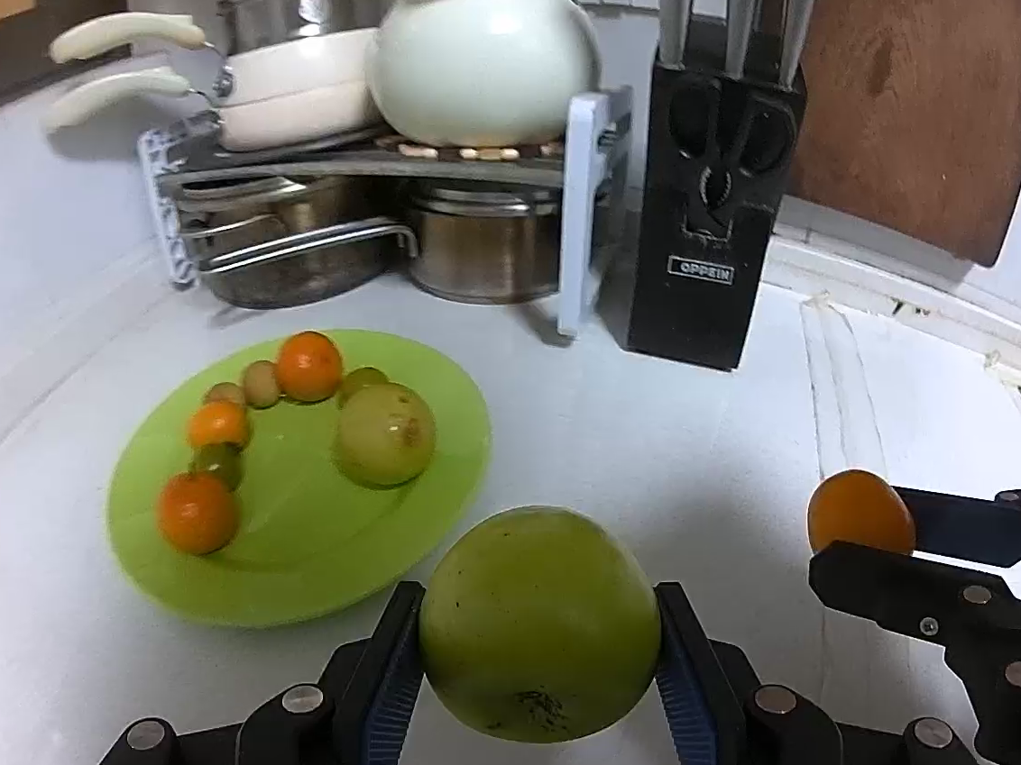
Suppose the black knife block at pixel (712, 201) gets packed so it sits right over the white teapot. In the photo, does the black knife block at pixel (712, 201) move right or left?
left
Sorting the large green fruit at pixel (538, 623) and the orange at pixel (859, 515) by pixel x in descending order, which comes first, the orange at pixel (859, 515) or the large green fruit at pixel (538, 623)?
the orange
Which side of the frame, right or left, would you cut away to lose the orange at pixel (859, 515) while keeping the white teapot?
right
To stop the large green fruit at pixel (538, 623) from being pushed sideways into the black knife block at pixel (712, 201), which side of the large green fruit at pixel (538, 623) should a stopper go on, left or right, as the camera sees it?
right
